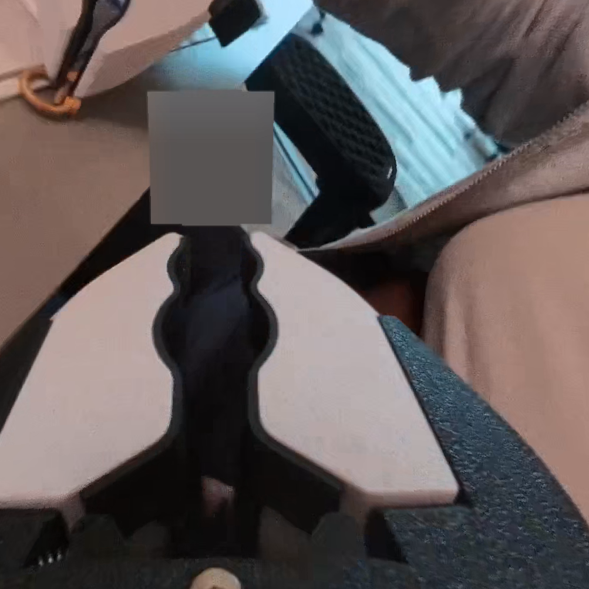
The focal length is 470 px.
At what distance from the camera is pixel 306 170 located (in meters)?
1.583

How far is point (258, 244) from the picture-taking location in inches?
4.65

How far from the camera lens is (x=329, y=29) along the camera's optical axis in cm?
260.5

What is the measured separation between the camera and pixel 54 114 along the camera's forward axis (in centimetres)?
15.2

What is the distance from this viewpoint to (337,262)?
329mm

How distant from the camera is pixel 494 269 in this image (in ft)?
0.749

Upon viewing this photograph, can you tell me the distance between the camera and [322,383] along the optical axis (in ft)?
0.272

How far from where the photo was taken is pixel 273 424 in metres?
0.074

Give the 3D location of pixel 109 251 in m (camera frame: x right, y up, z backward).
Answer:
(-0.070, 0.016, -0.166)

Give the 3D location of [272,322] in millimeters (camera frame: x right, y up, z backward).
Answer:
(-6, -5, -95)

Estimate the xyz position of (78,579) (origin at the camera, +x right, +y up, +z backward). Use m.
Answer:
(-0.024, -0.031, -0.050)

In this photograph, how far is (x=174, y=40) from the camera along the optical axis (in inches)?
6.21
